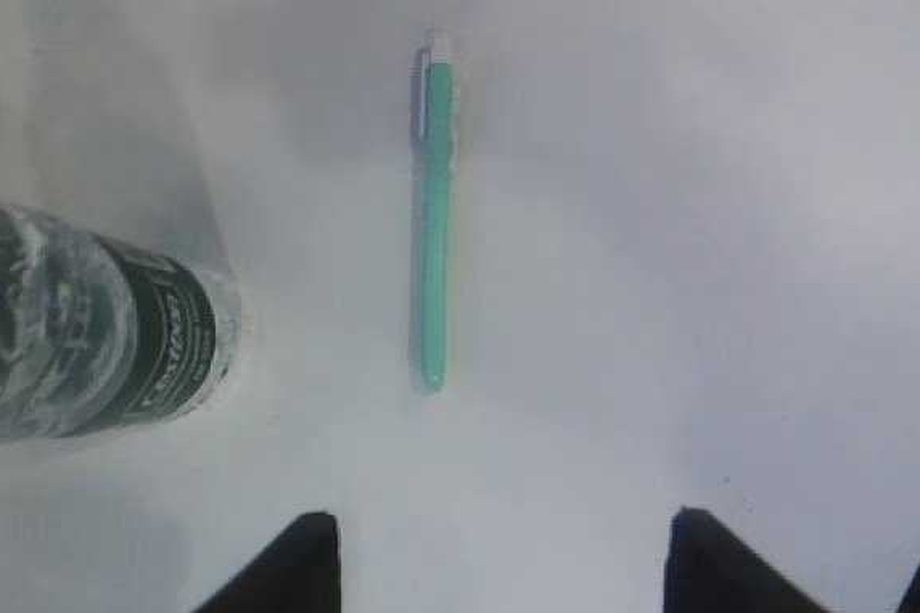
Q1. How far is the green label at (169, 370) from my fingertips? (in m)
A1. I'd put it at 0.159 meters.

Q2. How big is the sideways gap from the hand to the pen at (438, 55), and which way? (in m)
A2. From here, 0.021 meters to the left.

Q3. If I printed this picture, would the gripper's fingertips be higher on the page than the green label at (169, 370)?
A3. No.

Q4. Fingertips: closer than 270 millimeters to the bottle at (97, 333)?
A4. yes

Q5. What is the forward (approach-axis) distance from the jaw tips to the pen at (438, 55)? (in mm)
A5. Around 210 millimeters forward.

